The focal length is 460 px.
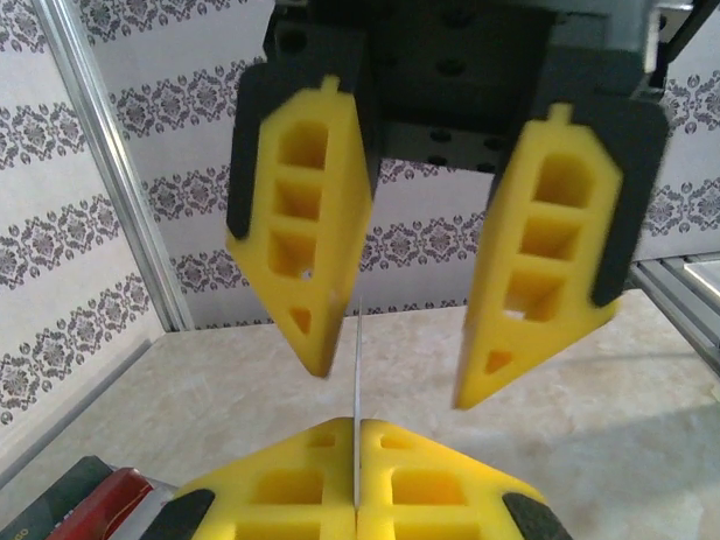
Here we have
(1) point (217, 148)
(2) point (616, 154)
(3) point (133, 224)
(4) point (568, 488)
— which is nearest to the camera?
(2) point (616, 154)

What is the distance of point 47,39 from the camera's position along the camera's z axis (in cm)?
63.6

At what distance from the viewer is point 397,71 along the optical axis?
116 mm

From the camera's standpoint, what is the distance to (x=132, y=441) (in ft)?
1.630

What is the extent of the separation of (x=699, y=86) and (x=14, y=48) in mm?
860

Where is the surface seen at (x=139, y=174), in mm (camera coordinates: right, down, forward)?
(-352, -153, 727)

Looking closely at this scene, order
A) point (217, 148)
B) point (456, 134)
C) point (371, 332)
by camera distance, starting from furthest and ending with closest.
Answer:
point (217, 148)
point (371, 332)
point (456, 134)

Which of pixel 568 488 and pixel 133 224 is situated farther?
pixel 133 224

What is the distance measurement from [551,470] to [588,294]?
326mm

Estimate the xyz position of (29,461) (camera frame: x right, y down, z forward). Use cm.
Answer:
(-37.8, 21.9, 51.1)

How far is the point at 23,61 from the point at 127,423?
0.493m

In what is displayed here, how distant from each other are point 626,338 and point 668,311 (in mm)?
81

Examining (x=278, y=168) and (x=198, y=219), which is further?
(x=198, y=219)

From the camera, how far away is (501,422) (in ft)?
1.369

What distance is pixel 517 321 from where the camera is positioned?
3.66 inches

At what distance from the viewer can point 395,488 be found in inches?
2.70

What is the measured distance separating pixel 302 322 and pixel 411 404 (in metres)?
0.390

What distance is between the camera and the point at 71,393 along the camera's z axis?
1.963 feet

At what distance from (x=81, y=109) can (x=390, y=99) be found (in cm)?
71.0

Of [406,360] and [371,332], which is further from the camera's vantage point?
[371,332]

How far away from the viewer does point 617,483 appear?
336 millimetres

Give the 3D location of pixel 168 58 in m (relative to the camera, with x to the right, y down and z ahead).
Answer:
(-0.272, -0.300, 0.647)

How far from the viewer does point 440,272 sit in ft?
2.318
